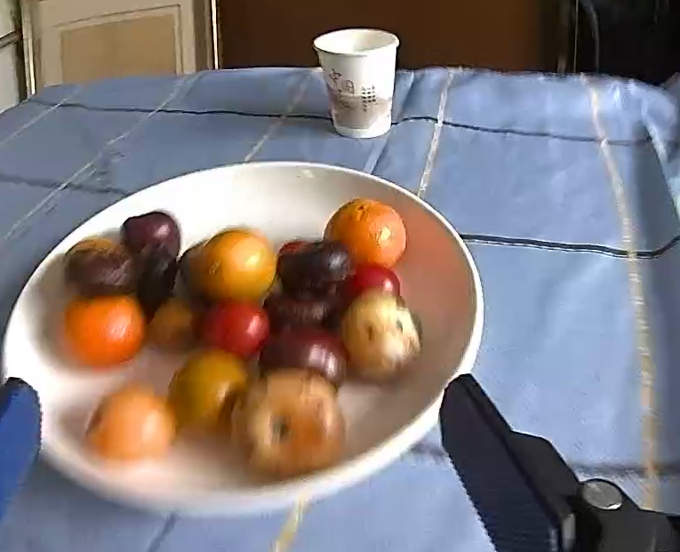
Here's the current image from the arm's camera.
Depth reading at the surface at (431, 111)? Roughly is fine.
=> The photo places the surface at (431, 111) at a depth of 50 cm.
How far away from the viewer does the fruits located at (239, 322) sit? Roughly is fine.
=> The fruits located at (239, 322) appear at a camera distance of 25 cm.
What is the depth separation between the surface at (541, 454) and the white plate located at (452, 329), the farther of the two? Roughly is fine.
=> Taking the surface at (541, 454) as the reference, the white plate located at (452, 329) is farther away by 18 cm.
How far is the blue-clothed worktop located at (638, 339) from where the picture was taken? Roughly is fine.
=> The distance from the camera to the blue-clothed worktop located at (638, 339) comes out to 28 cm.
